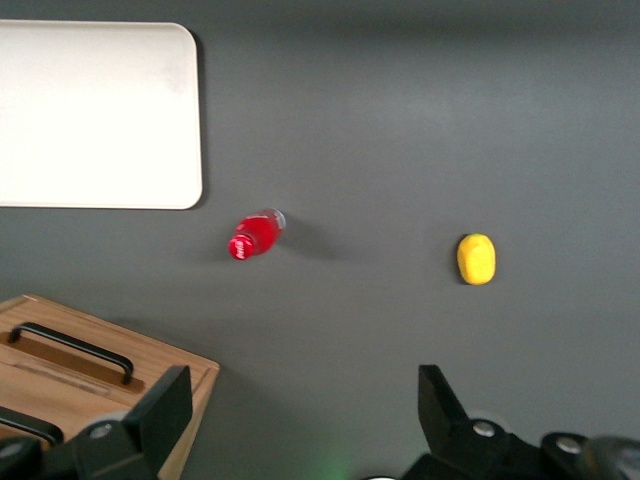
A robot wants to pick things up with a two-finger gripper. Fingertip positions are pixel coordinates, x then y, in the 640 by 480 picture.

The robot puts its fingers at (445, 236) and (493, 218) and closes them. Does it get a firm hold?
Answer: No

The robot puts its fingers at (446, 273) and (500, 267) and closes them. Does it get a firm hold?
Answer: Yes

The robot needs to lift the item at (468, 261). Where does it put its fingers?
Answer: [[447, 260], [498, 259]]

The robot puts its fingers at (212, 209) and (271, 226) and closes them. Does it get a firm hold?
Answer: No

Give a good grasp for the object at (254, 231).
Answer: [[231, 220], [271, 257]]

